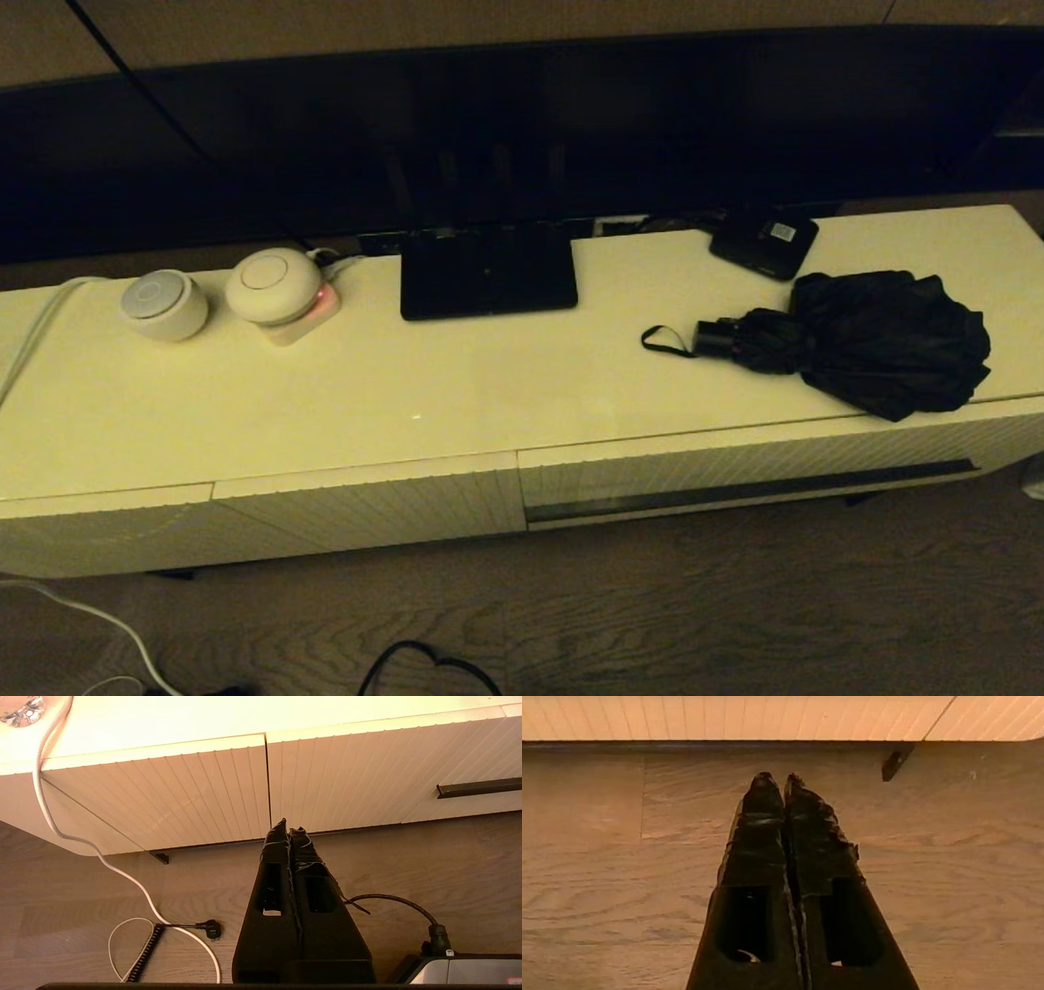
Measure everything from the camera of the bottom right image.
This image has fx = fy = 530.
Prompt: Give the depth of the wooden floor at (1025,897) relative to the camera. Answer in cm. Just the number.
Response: 76.3

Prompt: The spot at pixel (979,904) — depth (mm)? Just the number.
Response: 754

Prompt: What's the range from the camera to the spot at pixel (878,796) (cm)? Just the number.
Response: 79.7

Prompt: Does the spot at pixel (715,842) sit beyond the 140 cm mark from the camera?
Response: No.

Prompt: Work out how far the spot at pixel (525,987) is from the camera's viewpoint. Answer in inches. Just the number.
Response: 26.9

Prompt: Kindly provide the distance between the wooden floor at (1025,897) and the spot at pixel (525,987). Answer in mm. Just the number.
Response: 689

